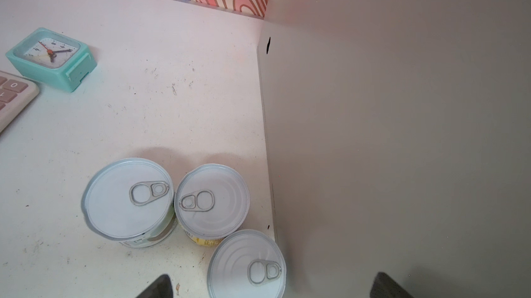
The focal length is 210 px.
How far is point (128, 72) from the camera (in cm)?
31.8
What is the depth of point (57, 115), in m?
0.27
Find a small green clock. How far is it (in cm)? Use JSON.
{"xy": [52, 58], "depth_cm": 26.7}
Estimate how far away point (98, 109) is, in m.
0.28
